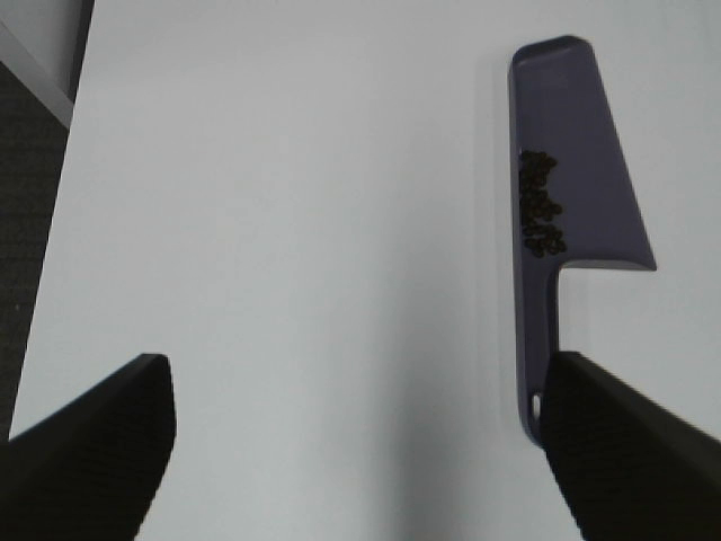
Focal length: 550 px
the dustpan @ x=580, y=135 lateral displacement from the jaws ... Right by 0.202 m.
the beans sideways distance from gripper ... Right by 0.161 m.
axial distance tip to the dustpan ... 0.392 m.
